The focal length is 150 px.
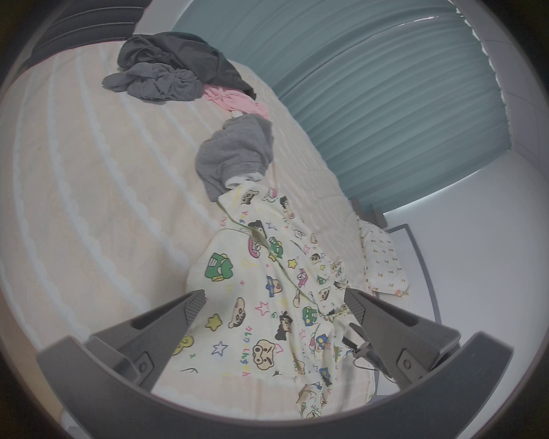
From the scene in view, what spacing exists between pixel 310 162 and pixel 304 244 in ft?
1.968

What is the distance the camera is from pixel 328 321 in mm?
352

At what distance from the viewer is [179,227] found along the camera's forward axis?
0.637 ft

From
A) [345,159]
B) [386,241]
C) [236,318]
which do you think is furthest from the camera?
[345,159]

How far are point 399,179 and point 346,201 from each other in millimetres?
789

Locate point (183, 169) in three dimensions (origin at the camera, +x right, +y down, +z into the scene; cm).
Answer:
(-15.7, -8.9, 22.7)

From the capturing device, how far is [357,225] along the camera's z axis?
118.8 centimetres

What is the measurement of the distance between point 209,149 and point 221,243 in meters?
0.166

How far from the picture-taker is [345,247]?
71.0 cm

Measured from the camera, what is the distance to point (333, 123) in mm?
1157

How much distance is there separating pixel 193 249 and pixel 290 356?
0.896 ft

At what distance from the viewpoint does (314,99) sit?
3.493 feet

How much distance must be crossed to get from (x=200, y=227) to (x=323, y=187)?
2.371 ft

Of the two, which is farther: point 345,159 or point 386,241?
point 345,159

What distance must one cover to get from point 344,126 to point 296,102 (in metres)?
0.499

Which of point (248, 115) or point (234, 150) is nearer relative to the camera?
point (234, 150)

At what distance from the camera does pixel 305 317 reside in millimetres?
301

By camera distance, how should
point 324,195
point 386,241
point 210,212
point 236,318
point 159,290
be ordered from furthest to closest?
point 386,241 → point 324,195 → point 210,212 → point 236,318 → point 159,290

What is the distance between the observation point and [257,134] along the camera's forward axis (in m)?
0.281

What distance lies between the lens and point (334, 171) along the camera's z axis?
1.477 m

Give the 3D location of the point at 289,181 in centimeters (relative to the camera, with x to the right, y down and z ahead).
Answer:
(5.3, -13.0, 49.8)

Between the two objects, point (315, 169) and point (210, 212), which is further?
point (315, 169)

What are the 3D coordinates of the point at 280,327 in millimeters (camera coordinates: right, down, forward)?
(13, 204, 243)
